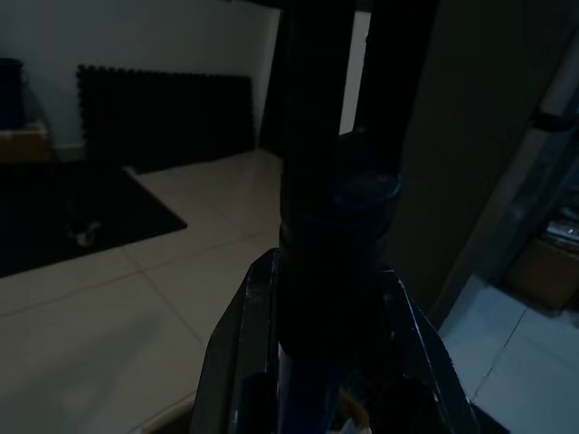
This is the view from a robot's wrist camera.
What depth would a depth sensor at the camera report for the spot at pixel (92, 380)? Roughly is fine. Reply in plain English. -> The distance between the lens and the spot at pixel (92, 380) is 0.85 m.
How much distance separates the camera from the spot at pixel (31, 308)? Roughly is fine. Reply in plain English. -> The distance from the camera to the spot at pixel (31, 308) is 0.99 m.
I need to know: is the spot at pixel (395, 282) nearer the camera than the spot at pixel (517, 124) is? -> Yes.
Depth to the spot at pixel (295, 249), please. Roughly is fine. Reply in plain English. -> In this image, the depth of the spot at pixel (295, 249) is roughly 0.07 m.
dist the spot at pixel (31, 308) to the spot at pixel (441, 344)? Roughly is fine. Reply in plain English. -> The distance separating the spot at pixel (31, 308) and the spot at pixel (441, 344) is roughly 1.21 m.
